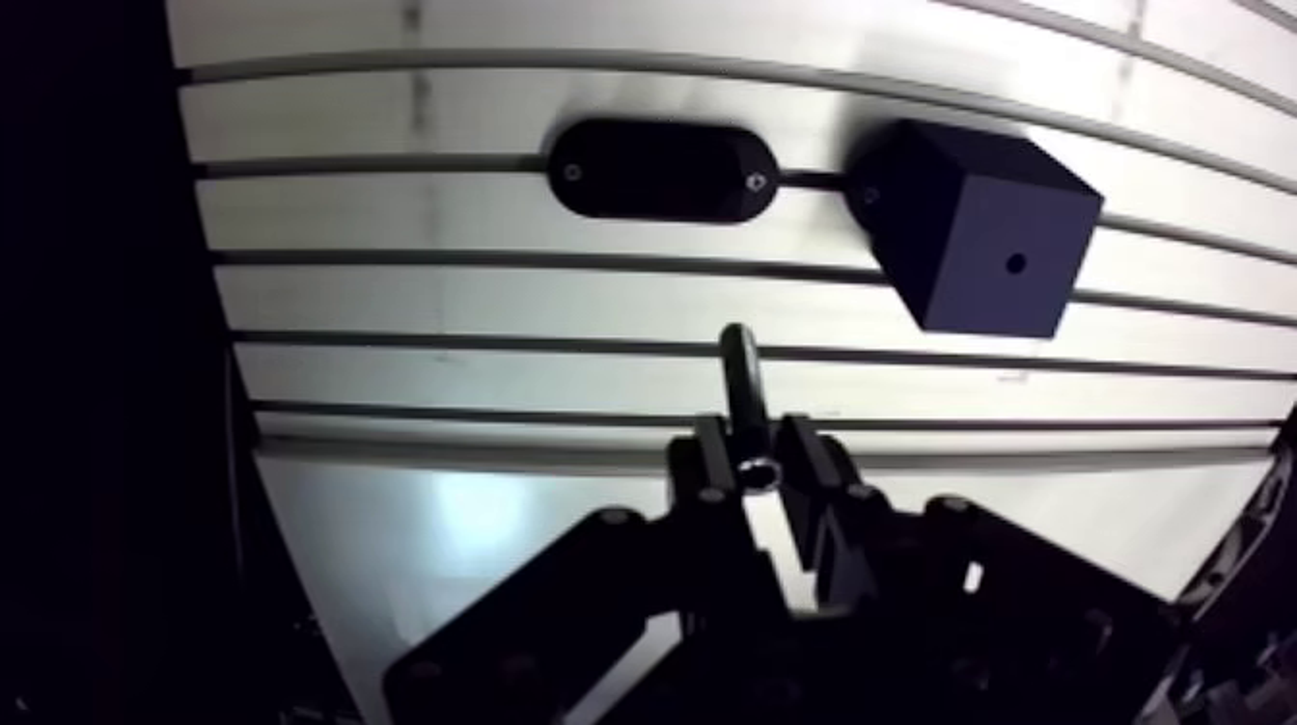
Figure out the length of the black oval bolt holder at x=659, y=170. Report lengths in centimetres. Format: JSON
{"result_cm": 10.6}
Is the black oval bolt holder at x=659, y=170's width bigger than 9cm? Format: JSON
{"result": false}
Compare the black oval bolt holder at x=659, y=170 with the dark blue block at x=983, y=220: which one is closer to the camera? Format: JSON
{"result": "dark blue block"}
What's the length of the vector from the dark blue block at x=983, y=220 to the black oval bolt holder at x=659, y=170 (centimetres)? Format: JSON
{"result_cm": 13.9}
